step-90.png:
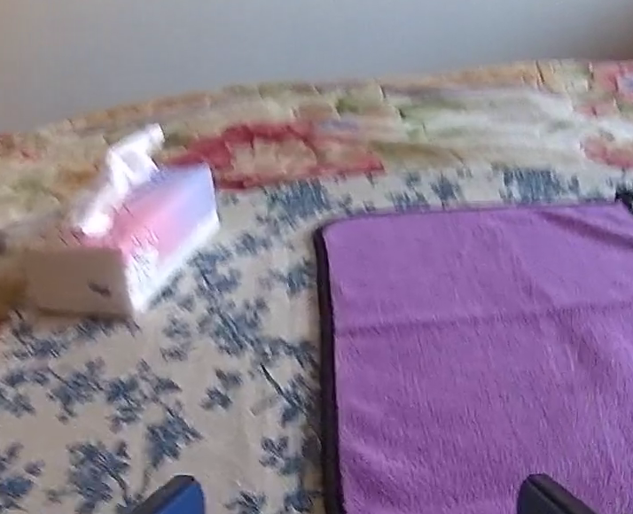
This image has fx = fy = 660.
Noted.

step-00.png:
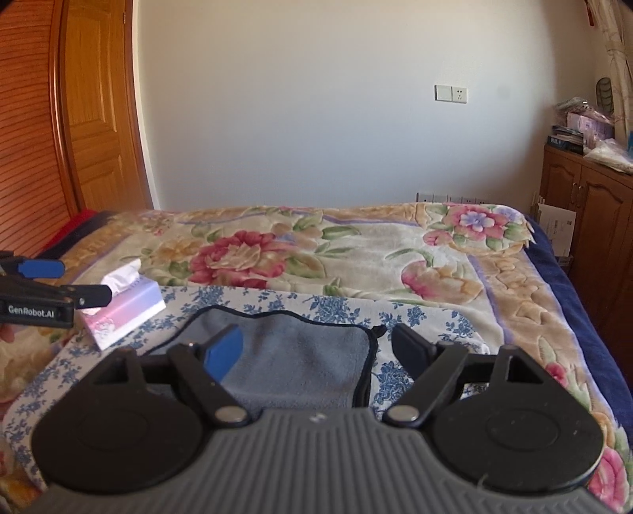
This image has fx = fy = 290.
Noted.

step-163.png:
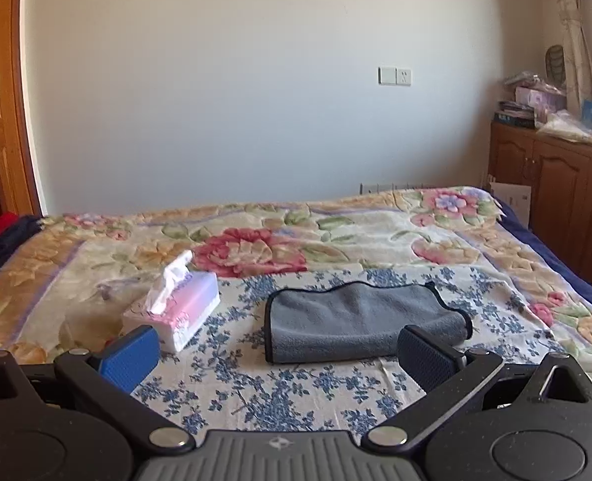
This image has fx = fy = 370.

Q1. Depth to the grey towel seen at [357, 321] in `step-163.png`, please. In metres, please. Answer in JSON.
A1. {"answer_m": 0.545}

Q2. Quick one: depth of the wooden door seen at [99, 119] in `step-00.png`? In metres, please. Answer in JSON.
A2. {"answer_m": 1.237}

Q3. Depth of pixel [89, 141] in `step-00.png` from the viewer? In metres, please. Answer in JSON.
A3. {"answer_m": 1.211}

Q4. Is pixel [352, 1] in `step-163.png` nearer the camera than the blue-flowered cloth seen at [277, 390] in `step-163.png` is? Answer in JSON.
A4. {"answer": false}

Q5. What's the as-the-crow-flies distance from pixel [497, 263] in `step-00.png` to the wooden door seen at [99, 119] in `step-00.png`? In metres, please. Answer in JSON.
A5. {"answer_m": 2.029}

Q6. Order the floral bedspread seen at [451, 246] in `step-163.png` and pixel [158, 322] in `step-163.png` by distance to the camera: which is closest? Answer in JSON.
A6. {"answer": "pixel [158, 322] in `step-163.png`"}

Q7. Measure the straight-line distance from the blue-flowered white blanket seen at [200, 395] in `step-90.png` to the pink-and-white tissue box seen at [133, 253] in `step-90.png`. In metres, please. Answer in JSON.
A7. {"answer_m": 0.125}

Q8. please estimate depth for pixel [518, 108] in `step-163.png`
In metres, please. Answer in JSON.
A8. {"answer_m": 1.556}

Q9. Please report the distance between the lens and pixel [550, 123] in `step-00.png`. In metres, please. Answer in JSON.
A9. {"answer_m": 1.106}

